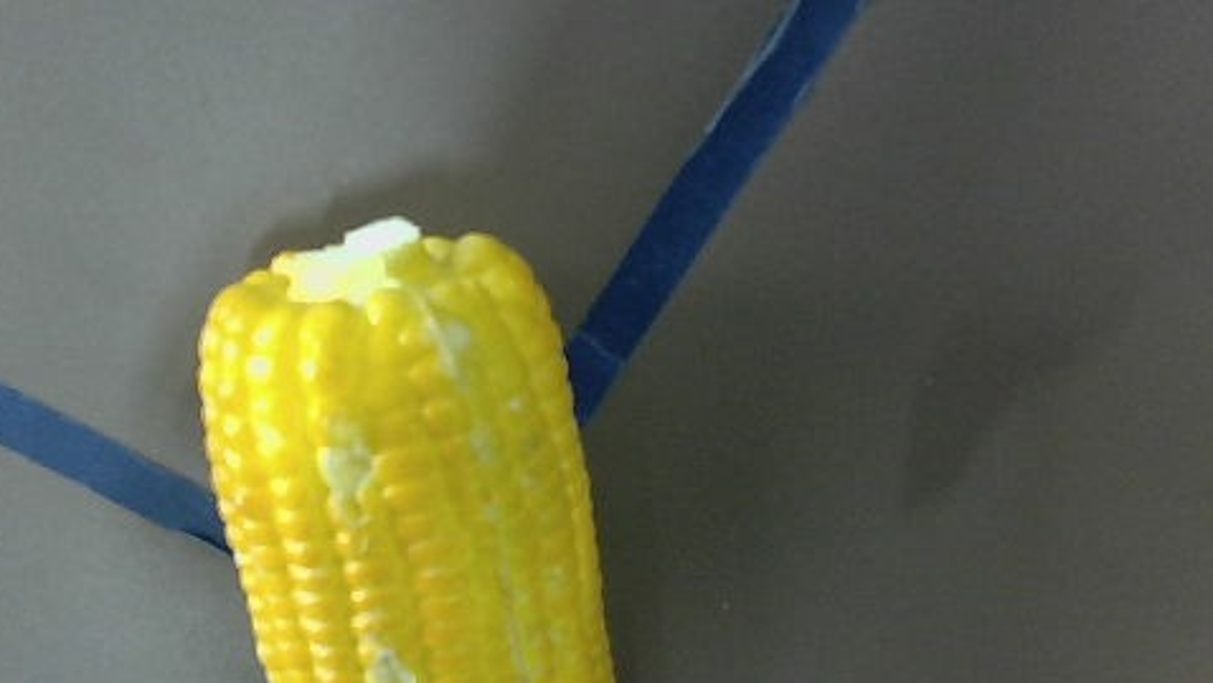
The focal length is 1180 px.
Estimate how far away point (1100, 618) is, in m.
0.211
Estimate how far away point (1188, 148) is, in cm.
18.5
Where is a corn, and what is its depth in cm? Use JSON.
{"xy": [394, 445], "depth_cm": 14.7}
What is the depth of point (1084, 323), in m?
0.194
